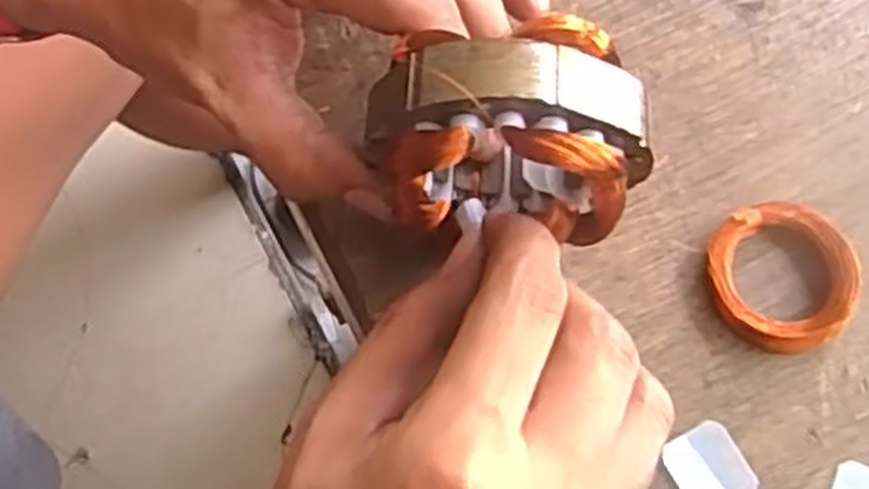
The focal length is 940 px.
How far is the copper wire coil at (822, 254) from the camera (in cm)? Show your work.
Opposite edges: (702, 277), (862, 277)
True span ≈ 4.9 cm
Apparent span = 862 − 702 = 160 px
Distance from the camera = focal length × true span ÷ apparent span = 940 × 4.9 ÷ 160 = 28.8 cm
